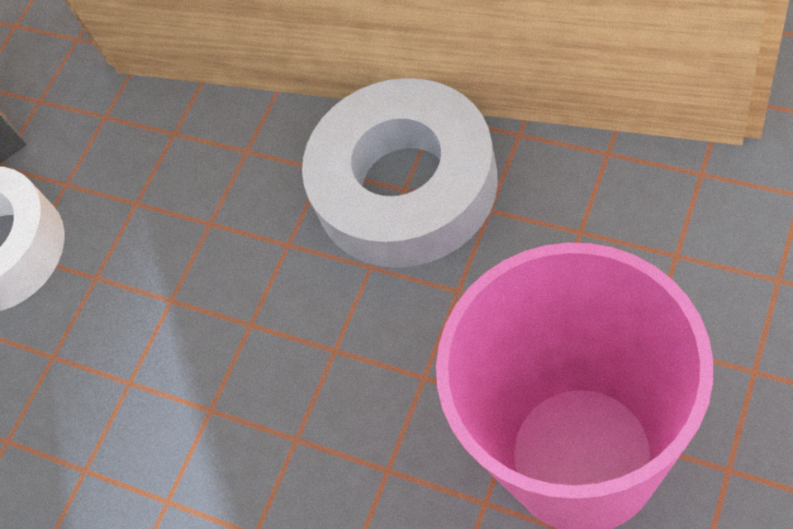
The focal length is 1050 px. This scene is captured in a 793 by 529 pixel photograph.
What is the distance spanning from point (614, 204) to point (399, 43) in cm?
9.3

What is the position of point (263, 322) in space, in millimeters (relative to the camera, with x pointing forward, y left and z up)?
(367, 46, -20)

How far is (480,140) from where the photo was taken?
14.23 inches

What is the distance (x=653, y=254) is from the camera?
0.35 meters

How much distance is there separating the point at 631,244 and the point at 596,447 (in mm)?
73

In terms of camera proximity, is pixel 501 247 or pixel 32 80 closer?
pixel 501 247

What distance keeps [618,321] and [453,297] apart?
8.0cm

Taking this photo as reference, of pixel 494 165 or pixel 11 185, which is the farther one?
pixel 11 185

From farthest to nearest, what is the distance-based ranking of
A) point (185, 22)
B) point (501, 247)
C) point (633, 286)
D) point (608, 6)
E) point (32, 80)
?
point (32, 80) > point (185, 22) > point (501, 247) > point (608, 6) > point (633, 286)

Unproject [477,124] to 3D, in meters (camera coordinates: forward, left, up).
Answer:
(0.365, -0.028, 0.049)

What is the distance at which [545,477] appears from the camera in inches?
12.57

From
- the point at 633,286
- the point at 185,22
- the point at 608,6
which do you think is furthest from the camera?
the point at 185,22

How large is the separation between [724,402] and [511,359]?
73 mm

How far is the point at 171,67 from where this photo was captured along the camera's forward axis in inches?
16.46

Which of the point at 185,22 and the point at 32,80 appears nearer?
the point at 185,22

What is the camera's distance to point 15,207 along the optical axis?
386mm

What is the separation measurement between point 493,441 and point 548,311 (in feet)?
0.13

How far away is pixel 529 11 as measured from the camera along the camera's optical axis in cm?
33.0

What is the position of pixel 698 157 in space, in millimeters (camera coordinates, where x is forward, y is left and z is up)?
(364, -105, 37)

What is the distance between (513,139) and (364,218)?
0.07 meters

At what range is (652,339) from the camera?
0.28 meters

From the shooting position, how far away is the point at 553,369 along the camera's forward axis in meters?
0.32

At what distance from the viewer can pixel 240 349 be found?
363 millimetres
